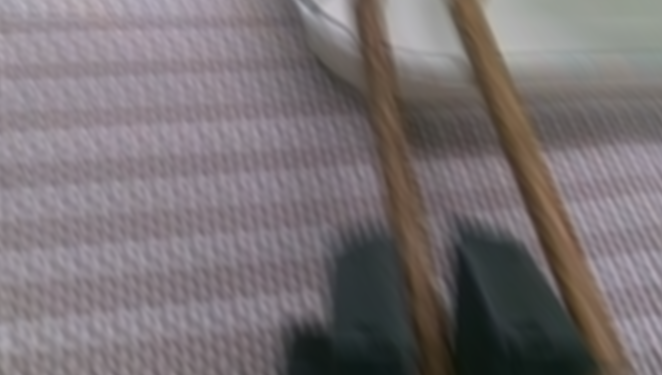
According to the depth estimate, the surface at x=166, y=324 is 11.6 centimetres from the camera.
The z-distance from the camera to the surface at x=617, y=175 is 14.7 centimetres.
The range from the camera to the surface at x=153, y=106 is 14.2 centimetres.
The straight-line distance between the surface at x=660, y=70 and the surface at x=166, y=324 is 10.7 centimetres.
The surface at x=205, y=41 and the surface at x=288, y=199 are 4.3 centimetres apart.
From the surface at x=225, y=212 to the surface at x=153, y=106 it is 2.8 centimetres.
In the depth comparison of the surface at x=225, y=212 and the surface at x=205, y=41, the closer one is the surface at x=225, y=212.
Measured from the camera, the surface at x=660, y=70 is 14.4 centimetres away.
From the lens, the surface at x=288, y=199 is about 13.3 centimetres away.
